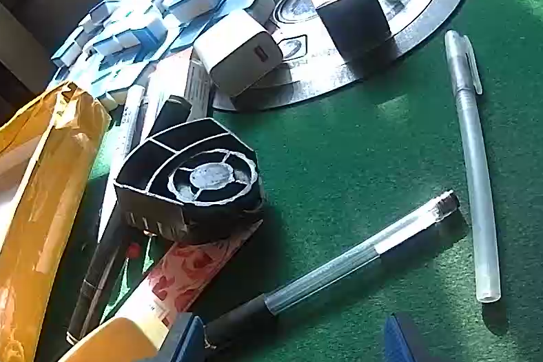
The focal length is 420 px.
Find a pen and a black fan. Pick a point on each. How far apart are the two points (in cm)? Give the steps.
Pen: pixel (459, 53), depth ≈ 18.2 cm
Black fan: pixel (211, 177), depth ≈ 17.9 cm
Gap in the image plane ≈ 13.1 cm
Depth gap = 18.2 - 17.9 = 0.3 cm
Total distance = √(gap in the image plane² + depth gap²) = √(13.1² + 0.3²) = 13.1 cm
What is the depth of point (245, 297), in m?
0.177
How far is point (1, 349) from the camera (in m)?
0.180
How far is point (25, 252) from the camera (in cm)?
20.6
